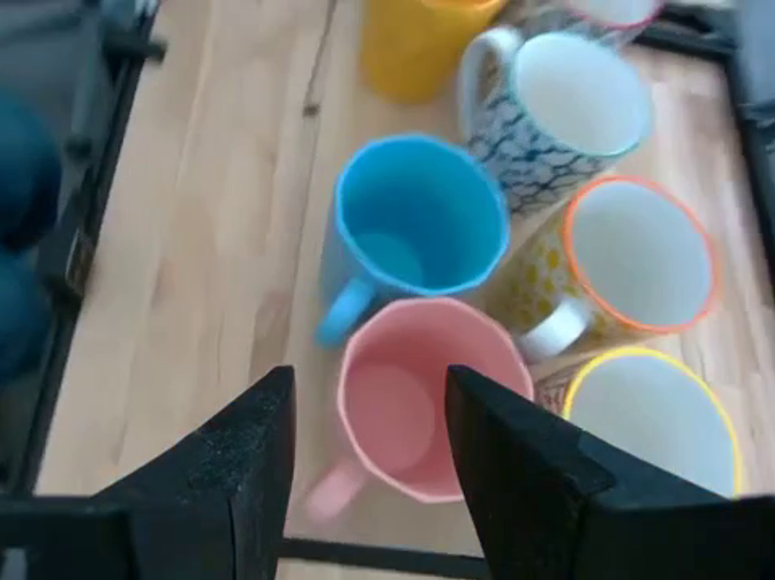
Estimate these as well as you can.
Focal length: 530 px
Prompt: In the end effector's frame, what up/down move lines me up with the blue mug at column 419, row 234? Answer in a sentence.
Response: It's 2.1 cm down in the gripper's frame.

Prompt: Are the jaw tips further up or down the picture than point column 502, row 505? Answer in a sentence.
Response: In the picture, the jaw tips appear further up.

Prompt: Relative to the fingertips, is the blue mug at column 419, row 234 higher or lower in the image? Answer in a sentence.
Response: In the image, the blue mug at column 419, row 234 appears higher than the fingertips.

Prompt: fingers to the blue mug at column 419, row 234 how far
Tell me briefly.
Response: 22.7 cm in a straight line.

